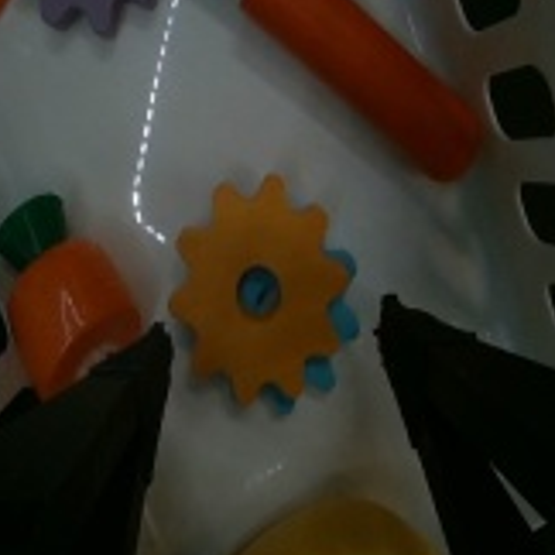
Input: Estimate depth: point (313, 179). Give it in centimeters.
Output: 18.6 cm.
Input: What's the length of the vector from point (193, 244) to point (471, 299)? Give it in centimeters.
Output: 10.0 cm.
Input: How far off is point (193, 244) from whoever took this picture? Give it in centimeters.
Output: 17.4 cm.
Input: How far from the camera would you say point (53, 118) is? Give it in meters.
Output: 0.179 m.
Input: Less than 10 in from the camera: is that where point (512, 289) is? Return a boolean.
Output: True
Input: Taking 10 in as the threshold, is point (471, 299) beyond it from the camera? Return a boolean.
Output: False
